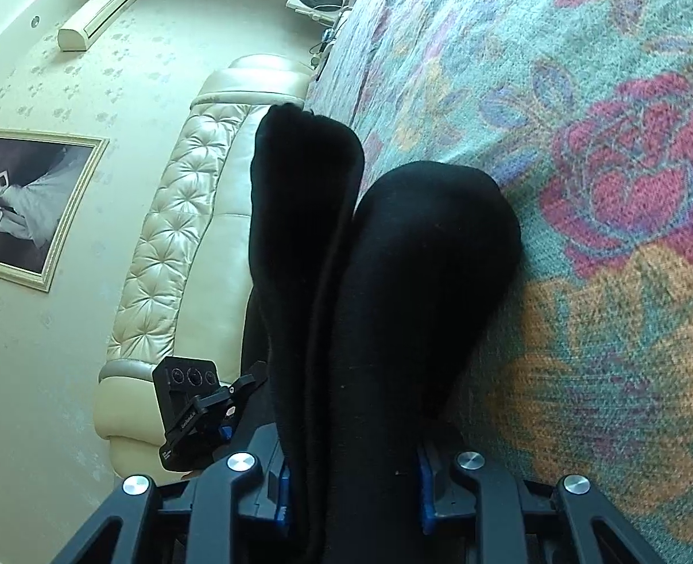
**Question:** Distance of the spot at pixel column 182, row 41 relative to the cream headboard at column 176, row 233?
**Answer:** 1.69m

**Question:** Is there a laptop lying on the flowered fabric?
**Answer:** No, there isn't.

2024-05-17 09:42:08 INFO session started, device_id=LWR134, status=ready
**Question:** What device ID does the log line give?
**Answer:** LWR134

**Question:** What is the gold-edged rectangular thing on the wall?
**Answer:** A framed picture.

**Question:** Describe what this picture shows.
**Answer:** A gripper holds a black, sock-like piece of fabric over a bed with a colourful floral cover and a tufted cream headboard, with a framed picture on the patterned wall.

